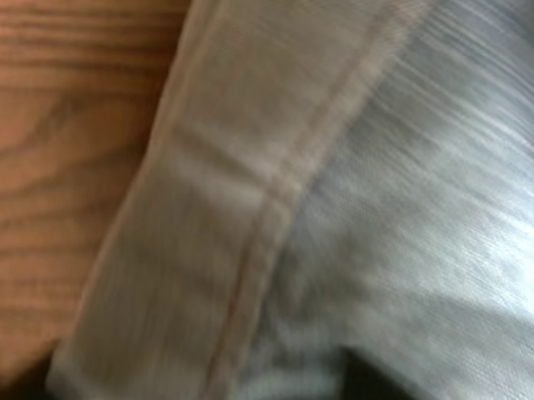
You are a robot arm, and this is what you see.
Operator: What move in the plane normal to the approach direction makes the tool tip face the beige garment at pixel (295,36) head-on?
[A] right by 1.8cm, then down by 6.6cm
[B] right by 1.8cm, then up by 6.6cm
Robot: [B]
